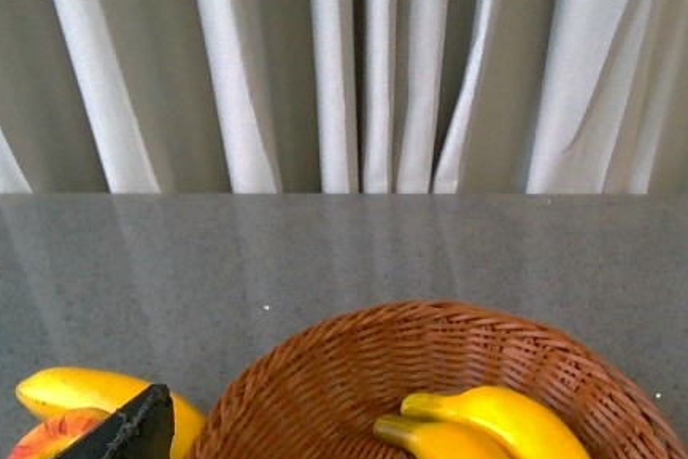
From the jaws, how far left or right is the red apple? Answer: Left: 18.6 cm.
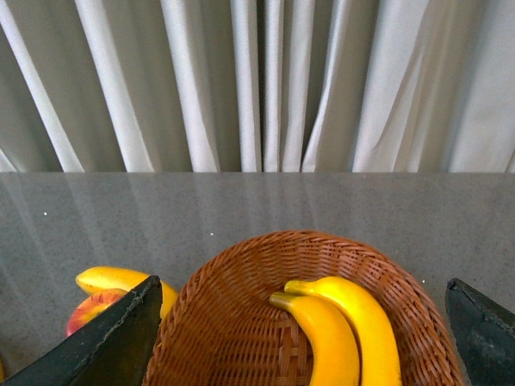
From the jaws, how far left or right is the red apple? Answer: Left: 18.8 cm.
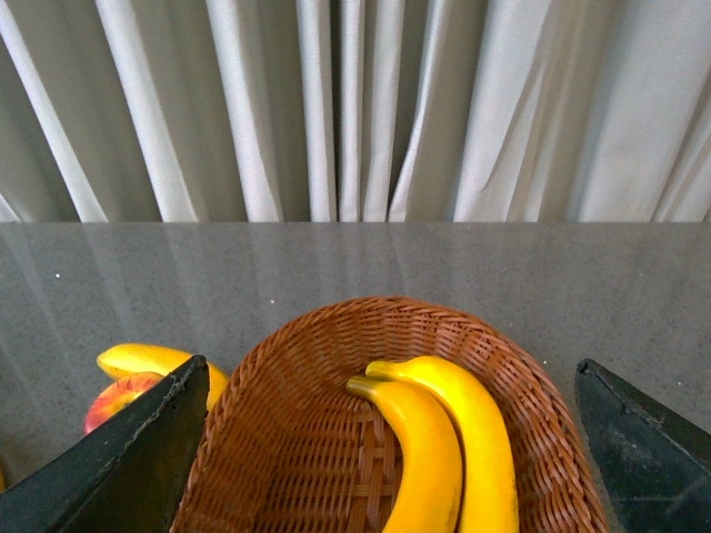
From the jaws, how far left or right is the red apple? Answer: Left: 18.8 cm.
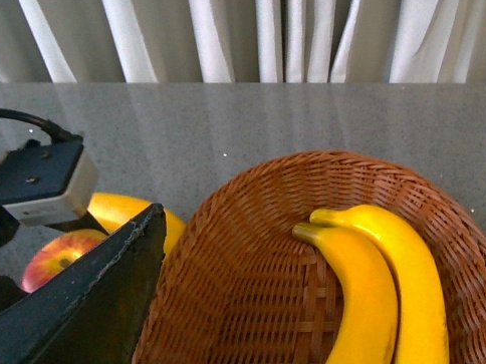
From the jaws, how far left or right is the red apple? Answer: Left: 17.6 cm.
